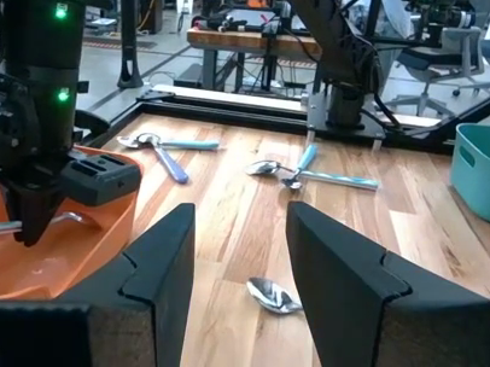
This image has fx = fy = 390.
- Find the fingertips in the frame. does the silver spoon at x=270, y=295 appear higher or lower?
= lower
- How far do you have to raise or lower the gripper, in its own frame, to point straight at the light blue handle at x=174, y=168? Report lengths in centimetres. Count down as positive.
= +14.8
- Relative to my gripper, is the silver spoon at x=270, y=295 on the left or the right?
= right
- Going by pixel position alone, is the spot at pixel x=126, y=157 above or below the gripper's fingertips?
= above
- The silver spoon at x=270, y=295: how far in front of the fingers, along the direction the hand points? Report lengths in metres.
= 0.176
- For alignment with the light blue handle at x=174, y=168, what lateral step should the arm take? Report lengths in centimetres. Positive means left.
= +6.1
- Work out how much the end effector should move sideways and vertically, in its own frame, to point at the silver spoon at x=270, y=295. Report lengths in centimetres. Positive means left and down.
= [-4.1, +17.2]
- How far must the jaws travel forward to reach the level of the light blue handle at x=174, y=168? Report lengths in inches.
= 15.8
